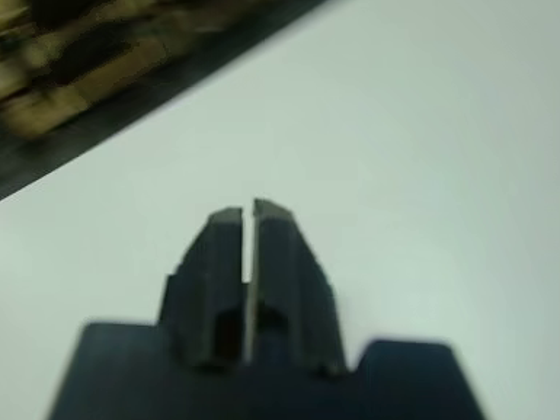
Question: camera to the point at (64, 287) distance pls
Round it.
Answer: about 40 centimetres

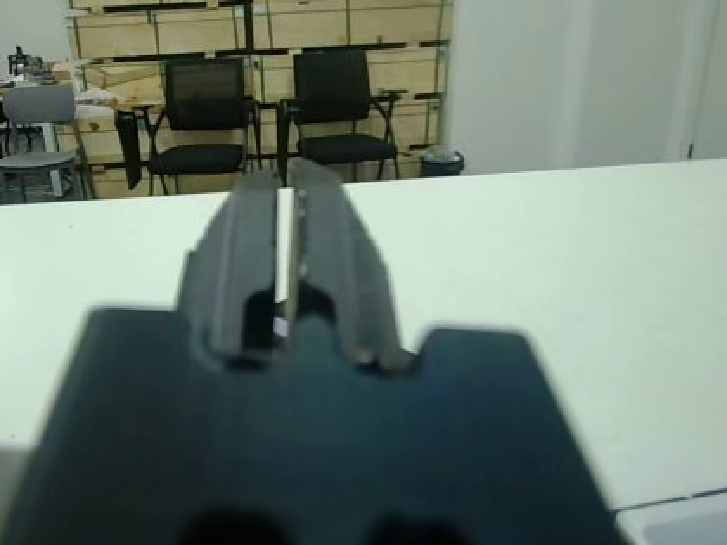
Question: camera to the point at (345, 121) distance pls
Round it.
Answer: about 254 centimetres

